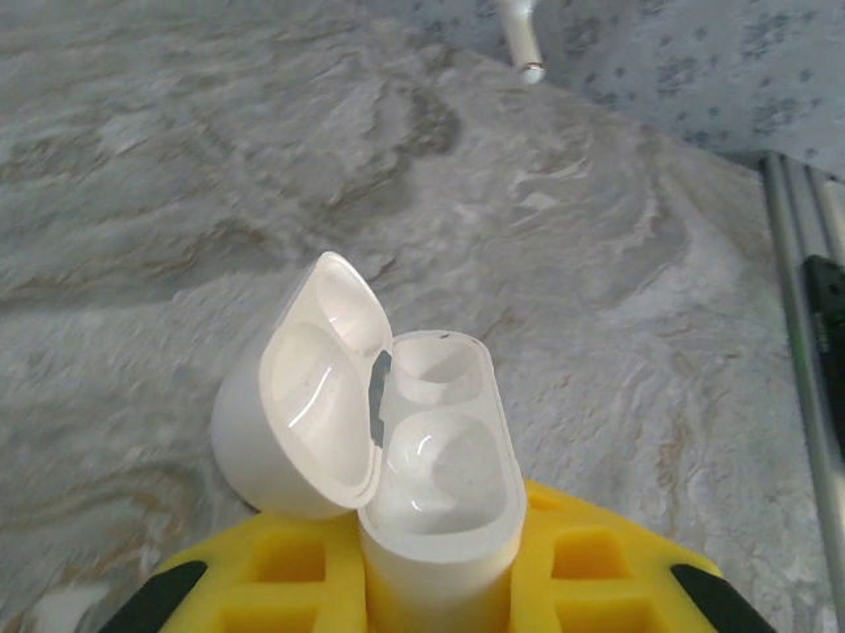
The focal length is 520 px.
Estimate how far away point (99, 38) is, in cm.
40.2
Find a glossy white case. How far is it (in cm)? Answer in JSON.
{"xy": [436, 501], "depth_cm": 6.8}
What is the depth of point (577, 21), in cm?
54.3
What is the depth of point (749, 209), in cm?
48.5
